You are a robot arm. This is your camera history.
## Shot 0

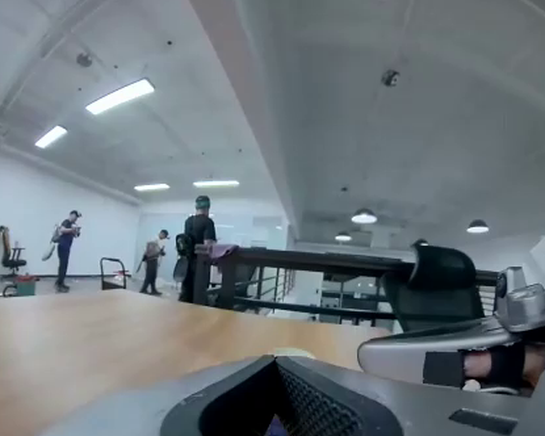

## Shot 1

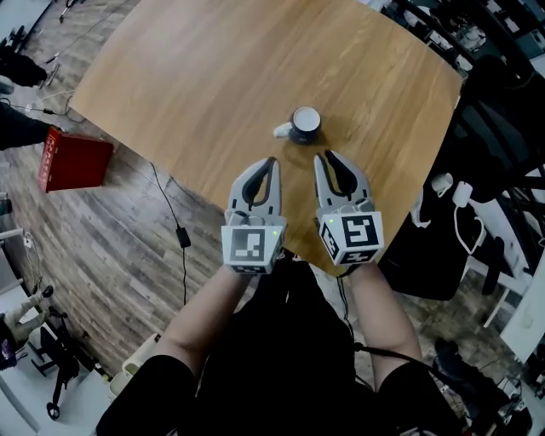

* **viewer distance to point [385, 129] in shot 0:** 9.8 ft
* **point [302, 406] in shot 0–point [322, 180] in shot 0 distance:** 15.6 ft
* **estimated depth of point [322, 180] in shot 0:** 15.0 ft
